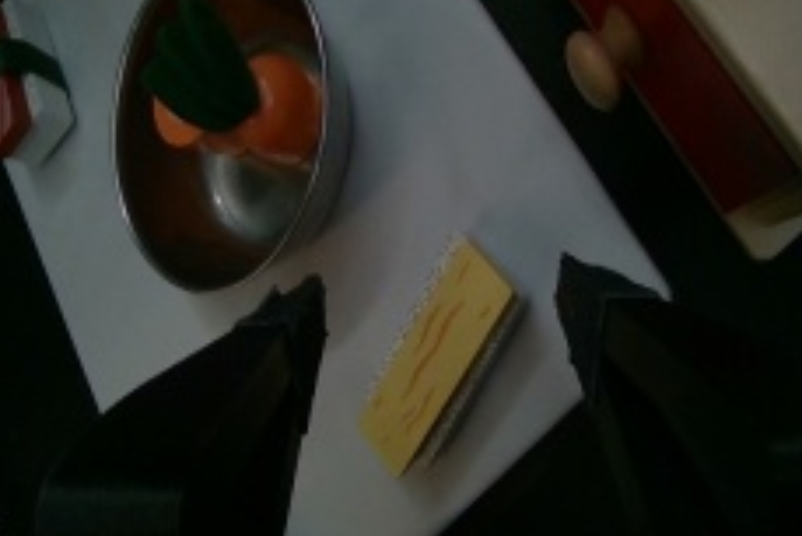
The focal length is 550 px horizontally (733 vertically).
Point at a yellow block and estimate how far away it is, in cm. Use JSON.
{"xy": [446, 352], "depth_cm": 22.0}
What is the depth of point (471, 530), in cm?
23.8
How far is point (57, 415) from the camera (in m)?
0.322
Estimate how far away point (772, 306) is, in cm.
20.9
